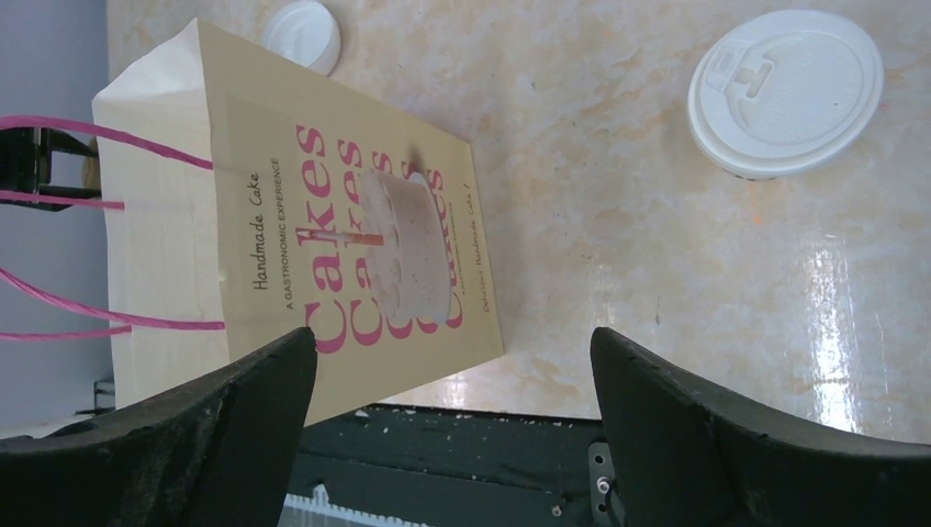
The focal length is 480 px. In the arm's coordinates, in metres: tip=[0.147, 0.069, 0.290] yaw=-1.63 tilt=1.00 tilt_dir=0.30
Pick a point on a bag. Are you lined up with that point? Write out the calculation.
Bag: at (269, 240)
Where the gripper would land if lowered vertically: (617, 304)
Gap right in the picture ≈ -0.127 m
Gap up in the picture ≈ 0.037 m
Picture right, in the arm's axes = (cos(yaw), sin(yaw)) = (cos(-1.63), sin(-1.63)) = (-0.059, -0.998)
Picture up, in the arm's axes = (-sin(yaw), cos(yaw)) = (0.998, -0.059)
Move = gap right × picture right + gap up × picture up = -0.127 × (-0.059, -0.998) + 0.037 × (0.998, -0.059) = (0.044, 0.125) m
Goal = tip + move = (0.147, 0.069) + (0.044, 0.125) = (0.191, 0.194) m
Length of the move = √(0.044² + 0.125²) = 0.133 m
Lined up (within 0.02 m)? 0.133 ≥ 0.02, so no
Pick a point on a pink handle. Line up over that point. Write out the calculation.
Pink handle: at (186, 324)
Where the gripper would land if lowered vertically: (617, 304)
Gap right in the picture ≈ -0.134 m
Gap up in the picture ≈ -0.004 m
Picture right, in the arm's axes = (cos(yaw), sin(yaw)) = (cos(-1.63), sin(-1.63)) = (-0.059, -0.998)
Picture up, in the arm's axes = (-sin(yaw), cos(yaw)) = (0.998, -0.059)
Move = gap right × picture right + gap up × picture up = -0.134 × (-0.059, -0.998) + (-0.004) × (0.998, -0.059) = (0.004, 0.134) m
Goal = tip + move = (0.147, 0.069) + (0.004, 0.134) = (0.151, 0.203) m
Length of the move = √(0.004² + 0.134²) = 0.134 m
Lined up before the move (within 0.02 m)? 0.134 ≥ 0.02, so no
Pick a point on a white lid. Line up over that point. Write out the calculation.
White lid: at (786, 81)
Where the gripper would land if lowered vertically: (617, 304)
Gap right in the picture ≈ 0.109 m
Gap up in the picture ≈ 0.124 m
Picture right, in the arm's axes = (cos(yaw), sin(yaw)) = (cos(-1.63), sin(-1.63)) = (-0.059, -0.998)
Picture up, in the arm's axes = (-sin(yaw), cos(yaw)) = (0.998, -0.059)
Move = gap right × picture right + gap up × picture up = 0.109 × (-0.059, -0.998) + 0.124 × (0.998, -0.059) = (0.117, -0.116) m
Goal = tip + move = (0.147, 0.069) + (0.117, -0.116) = (0.264, -0.047) m
Length of the move = √(0.117² + (-0.116)²) = 0.165 m
Lined up before the move (within 0.02 m)? 0.165 ≥ 0.02, so no
